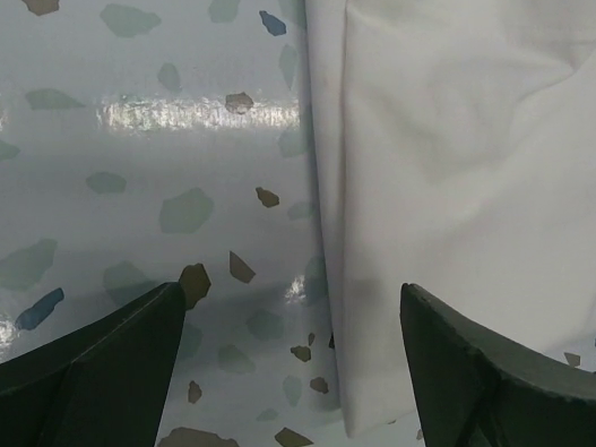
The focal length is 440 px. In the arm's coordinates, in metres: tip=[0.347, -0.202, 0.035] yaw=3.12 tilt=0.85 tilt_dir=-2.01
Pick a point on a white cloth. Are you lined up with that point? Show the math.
White cloth: pixel (490, 79)
Spot straight below the gripper: (267, 278)
Offset right in the picture ≈ 0.104 m
Offset up in the picture ≈ 0.083 m
Picture right, in the arm's axes = (cos(yaw), sin(yaw)) = (cos(3.12), sin(3.12)) = (-1.000, 0.022)
Picture up, in the arm's axes = (-sin(yaw), cos(yaw)) = (-0.022, -1.000)
Move = offset right * picture right + offset up * picture up = 0.104 * (-1.000, 0.022) + 0.083 * (-0.022, -1.000) = (-0.106, -0.081) m
New position = tip + move = (0.347, -0.202) + (-0.106, -0.081) = (0.241, -0.283) m
Length of the move = sqrt((-0.106)^2 + (-0.081)^2) = 0.133 m
Lined up (within 0.02 m)? 0.133 >= 0.02, so no
